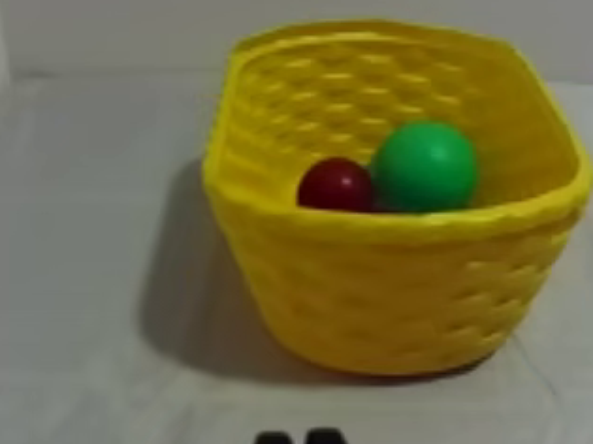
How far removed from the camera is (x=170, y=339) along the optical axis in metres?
0.395

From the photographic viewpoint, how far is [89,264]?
456mm

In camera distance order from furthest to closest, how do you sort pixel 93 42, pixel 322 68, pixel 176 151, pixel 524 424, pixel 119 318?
pixel 93 42, pixel 176 151, pixel 322 68, pixel 119 318, pixel 524 424

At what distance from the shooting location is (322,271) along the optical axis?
12.50 inches

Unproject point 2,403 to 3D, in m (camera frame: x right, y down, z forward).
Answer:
(-0.157, 0.096, 0.359)

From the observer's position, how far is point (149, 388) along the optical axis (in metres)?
0.366

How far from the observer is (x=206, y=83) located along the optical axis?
663 millimetres

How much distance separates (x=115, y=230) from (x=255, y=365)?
16.3cm

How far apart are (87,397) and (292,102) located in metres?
0.240

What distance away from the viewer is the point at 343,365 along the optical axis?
1.181 ft

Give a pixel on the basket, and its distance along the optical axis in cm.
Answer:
(401,290), 31.6 cm

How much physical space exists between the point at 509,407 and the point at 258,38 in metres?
0.279

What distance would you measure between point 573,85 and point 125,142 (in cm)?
41.7

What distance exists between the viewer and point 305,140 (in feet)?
1.661

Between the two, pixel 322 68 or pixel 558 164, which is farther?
pixel 322 68

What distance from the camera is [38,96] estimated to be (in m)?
0.672

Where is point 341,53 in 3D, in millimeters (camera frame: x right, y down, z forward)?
(31, -115, 488)

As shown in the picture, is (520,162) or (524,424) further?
(520,162)
